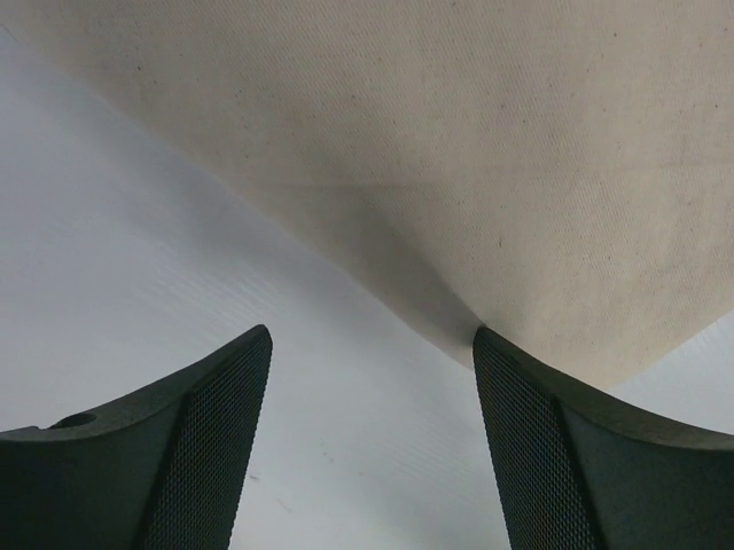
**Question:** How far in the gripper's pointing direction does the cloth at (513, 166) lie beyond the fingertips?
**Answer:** 1.0 inches

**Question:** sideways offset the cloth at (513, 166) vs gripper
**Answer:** 1.6 inches right

